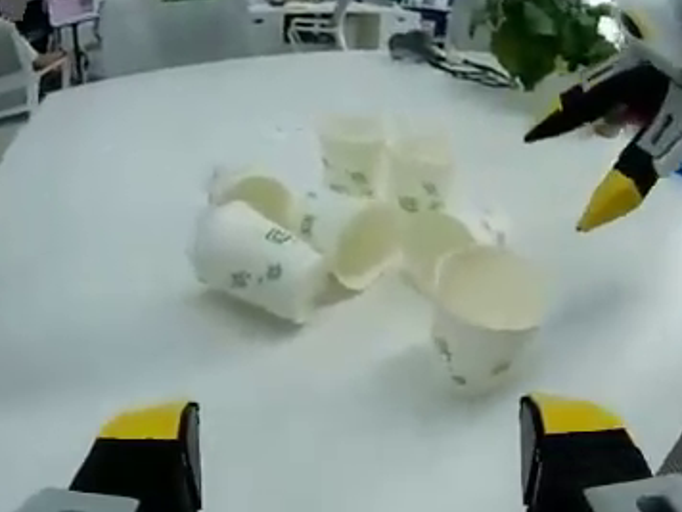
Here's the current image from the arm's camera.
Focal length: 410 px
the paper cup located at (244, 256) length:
10.0 centimetres
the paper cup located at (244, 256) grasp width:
5.8 centimetres
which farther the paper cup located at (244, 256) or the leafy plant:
the leafy plant
